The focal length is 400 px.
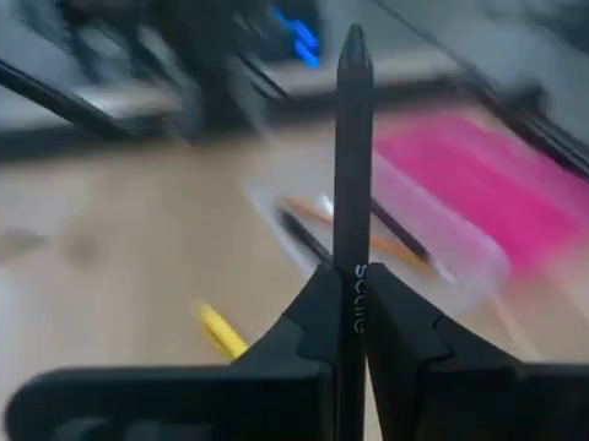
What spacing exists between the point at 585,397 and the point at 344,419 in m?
0.072

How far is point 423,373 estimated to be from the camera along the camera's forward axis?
0.197ft

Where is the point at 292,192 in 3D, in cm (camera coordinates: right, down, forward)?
(-0.1, -2.9, 41.7)

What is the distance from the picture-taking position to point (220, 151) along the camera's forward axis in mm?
507

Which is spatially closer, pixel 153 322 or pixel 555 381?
pixel 555 381

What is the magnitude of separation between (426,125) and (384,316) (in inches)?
17.13

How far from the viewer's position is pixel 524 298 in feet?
0.973

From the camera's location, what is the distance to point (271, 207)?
1.341ft

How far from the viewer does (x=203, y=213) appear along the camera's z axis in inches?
16.34

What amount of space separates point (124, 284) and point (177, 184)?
0.146 metres

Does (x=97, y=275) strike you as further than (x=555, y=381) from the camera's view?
Yes

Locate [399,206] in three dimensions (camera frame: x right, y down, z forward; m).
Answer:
(0.103, -0.014, 0.385)

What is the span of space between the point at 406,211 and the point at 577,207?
6.11 inches

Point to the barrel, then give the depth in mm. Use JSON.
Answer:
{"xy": [352, 284], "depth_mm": 97}

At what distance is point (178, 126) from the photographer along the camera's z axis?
51.8cm

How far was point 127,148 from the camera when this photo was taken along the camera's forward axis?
0.529 metres

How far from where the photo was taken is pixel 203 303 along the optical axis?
327mm

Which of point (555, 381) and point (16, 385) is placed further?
point (16, 385)
